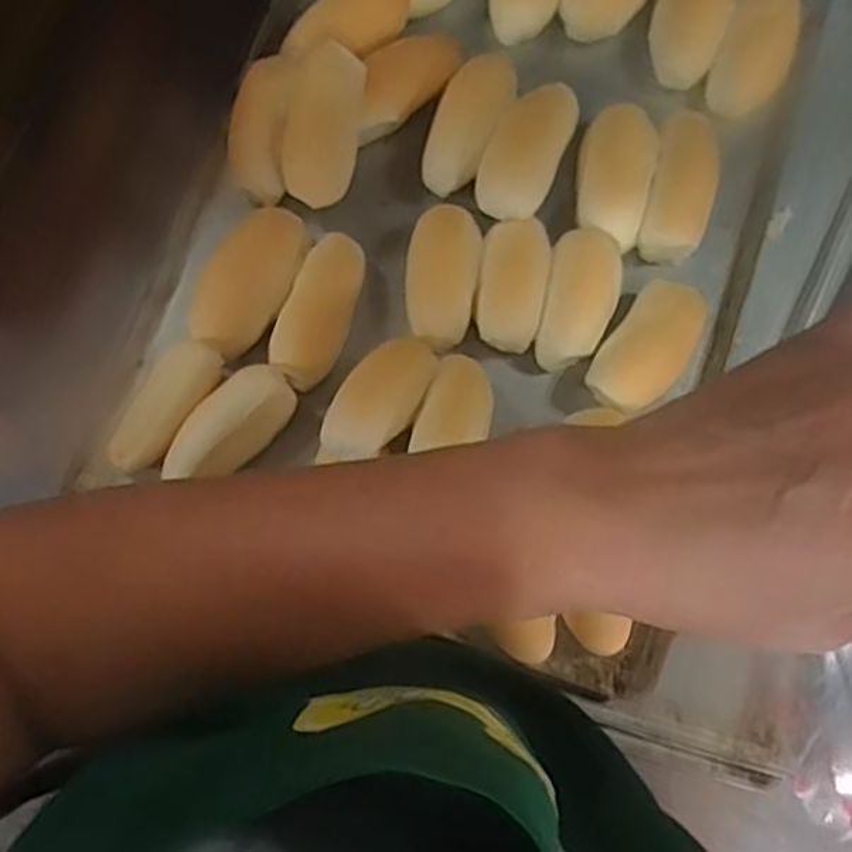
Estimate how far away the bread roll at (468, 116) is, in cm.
48.4
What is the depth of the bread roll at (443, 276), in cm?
47.0
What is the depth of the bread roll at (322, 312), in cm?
46.7
